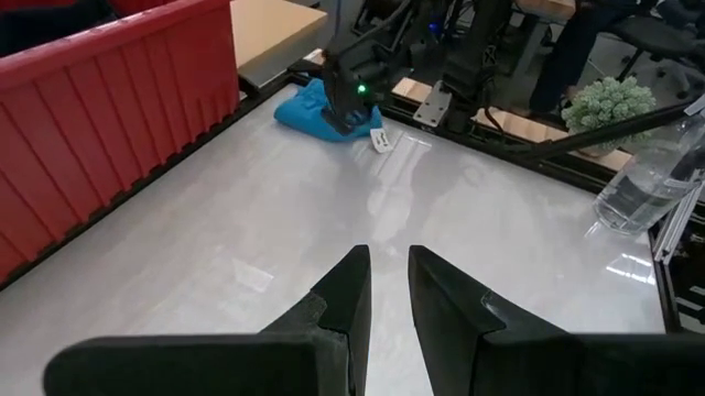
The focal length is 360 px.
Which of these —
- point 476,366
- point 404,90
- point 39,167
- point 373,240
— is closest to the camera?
point 476,366

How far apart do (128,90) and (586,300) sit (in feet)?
2.118

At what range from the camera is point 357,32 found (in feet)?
1.424

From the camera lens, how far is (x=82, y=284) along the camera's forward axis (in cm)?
40.7

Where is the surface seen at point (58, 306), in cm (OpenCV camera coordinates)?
(-32.5, 11.5, 38.7)

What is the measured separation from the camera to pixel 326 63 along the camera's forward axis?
440mm

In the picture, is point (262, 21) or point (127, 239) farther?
point (262, 21)

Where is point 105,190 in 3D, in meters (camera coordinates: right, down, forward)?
(-0.319, -0.014, 0.450)

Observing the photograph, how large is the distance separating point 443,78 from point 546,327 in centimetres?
63.5

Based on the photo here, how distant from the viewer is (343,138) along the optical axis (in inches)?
25.54

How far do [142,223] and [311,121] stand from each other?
1.021 feet

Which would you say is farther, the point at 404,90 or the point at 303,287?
the point at 404,90

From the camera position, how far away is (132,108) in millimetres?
435

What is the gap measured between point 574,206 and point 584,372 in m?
0.690

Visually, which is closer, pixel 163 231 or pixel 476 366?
pixel 476 366

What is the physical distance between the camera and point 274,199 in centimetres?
54.2

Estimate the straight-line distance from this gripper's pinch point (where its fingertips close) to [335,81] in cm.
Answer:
37.9

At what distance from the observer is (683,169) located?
49.4cm

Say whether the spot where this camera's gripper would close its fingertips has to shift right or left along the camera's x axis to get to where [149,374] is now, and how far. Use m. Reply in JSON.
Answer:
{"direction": "left", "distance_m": 0.031}

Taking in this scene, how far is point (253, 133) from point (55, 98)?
32.3 centimetres

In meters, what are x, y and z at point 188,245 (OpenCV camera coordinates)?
(-0.218, 0.058, 0.465)

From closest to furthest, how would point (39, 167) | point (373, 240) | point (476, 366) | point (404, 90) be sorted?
point (476, 366) < point (39, 167) < point (373, 240) < point (404, 90)

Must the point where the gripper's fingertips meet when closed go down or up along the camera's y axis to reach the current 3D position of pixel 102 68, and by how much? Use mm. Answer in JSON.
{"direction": "up", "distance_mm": 161}

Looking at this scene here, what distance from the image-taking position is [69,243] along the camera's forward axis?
0.440 metres

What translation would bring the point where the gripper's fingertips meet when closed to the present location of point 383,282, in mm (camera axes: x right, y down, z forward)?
(27, 86, 355)

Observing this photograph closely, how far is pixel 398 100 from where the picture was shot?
0.773m

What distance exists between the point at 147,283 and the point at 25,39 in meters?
0.458
